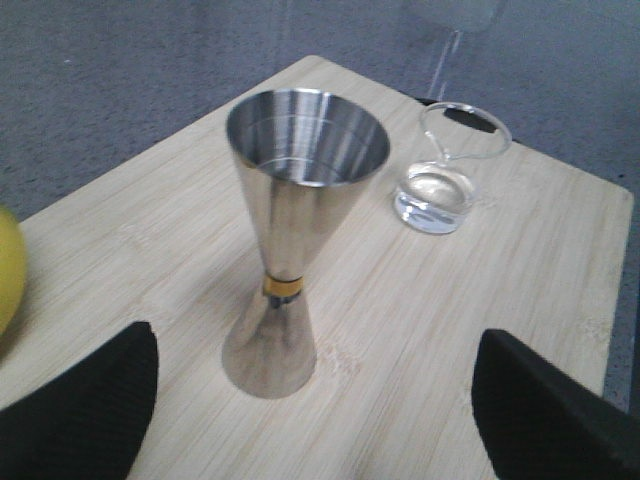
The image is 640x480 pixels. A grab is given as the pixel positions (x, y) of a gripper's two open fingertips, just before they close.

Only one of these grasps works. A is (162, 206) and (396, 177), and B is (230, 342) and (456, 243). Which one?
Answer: A

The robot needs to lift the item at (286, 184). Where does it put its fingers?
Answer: [[189, 186], [402, 225]]

